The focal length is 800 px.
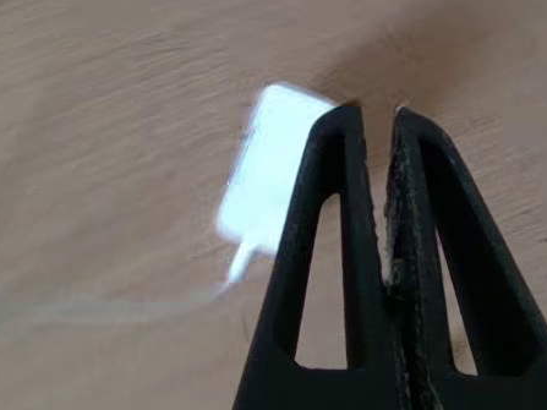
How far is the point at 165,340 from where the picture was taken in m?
0.319

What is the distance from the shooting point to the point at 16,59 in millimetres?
340

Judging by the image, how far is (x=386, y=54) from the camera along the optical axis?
0.344 meters

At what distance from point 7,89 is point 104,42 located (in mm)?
45

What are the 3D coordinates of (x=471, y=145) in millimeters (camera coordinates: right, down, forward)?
(85, -26, 337)

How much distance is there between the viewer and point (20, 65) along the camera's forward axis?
339mm

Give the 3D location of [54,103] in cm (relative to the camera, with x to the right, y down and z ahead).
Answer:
(-9.2, -4.3, 33.6)

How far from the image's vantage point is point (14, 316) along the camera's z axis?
0.319 metres

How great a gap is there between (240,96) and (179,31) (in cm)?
4.0

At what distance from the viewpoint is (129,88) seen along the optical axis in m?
0.338

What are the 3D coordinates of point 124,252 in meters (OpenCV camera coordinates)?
(-0.060, 0.019, 0.325)

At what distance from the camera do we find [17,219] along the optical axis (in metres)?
0.326

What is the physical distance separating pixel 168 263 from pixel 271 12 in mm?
117

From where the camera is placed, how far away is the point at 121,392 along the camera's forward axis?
31.4 cm

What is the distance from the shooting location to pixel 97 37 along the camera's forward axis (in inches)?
13.48
